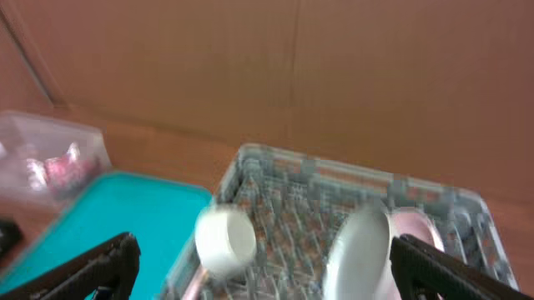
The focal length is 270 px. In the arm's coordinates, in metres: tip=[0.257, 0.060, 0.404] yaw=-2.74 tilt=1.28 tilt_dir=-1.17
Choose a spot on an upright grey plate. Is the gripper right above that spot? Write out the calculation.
Upright grey plate: pixel (359, 249)
Where the gripper would land: below the image
Error right in the image ≈ 0.151 m
Error up in the image ≈ 0.173 m
Image right, in the arm's axes = (cos(yaw), sin(yaw)) = (cos(-2.74), sin(-2.74)) = (-0.920, -0.391)
Image up, in the arm's axes = (-sin(yaw), cos(yaw)) = (0.391, -0.920)
Move = error right · image right + error up · image up = 0.151 · (-0.920, -0.391) + 0.173 · (0.391, -0.920) = (-0.071, -0.218) m
Goal = tip + move = (0.257, 0.060) + (-0.071, -0.218) = (0.186, -0.158) m
Length of the move = √((-0.071)² + (-0.218)²) = 0.229 m
Lined up (within 0.02 m)? 0.229 ≥ 0.02, so no
